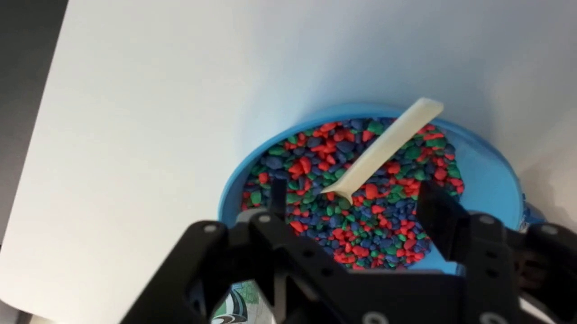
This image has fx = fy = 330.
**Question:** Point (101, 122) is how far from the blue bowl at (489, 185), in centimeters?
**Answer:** 26.3

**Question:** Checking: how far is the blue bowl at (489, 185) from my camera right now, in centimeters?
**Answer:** 19.2

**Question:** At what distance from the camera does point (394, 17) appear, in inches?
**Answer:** 7.3

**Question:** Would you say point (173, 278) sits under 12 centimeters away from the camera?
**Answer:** Yes.

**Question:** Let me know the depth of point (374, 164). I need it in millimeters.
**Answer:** 169

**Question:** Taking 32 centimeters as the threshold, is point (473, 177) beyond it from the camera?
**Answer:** No.

